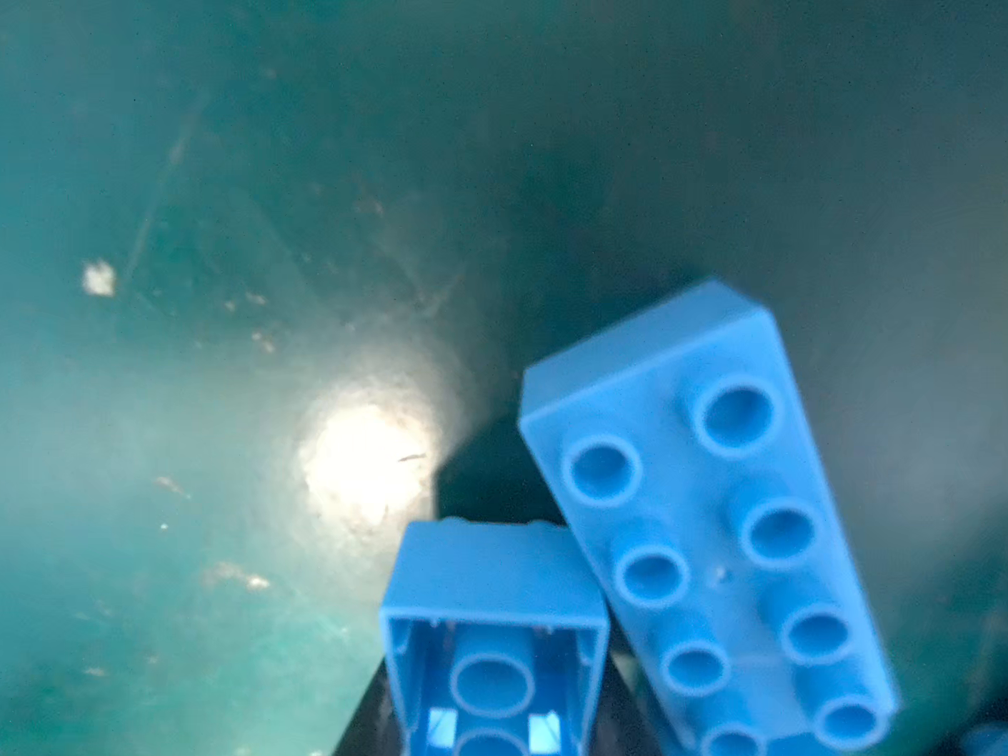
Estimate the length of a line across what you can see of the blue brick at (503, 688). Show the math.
True size ≈ 3.0 cm
Edge pixels: (391, 688), (599, 688)
Apparent size = 599 − 391 = 208 px
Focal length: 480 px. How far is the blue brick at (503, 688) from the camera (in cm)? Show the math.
Distance from the camera = focal length × true size ÷ apparent size = 480 × 3.0 ÷ 208 = 6.9 cm
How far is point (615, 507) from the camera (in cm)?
6.4
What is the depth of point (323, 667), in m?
0.111
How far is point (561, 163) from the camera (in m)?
0.070
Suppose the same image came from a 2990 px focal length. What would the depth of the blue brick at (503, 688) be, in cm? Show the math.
Distance from the camera = focal length × true size ÷ apparent size = 2990 × 3.0 ÷ 208 = 43.1 cm
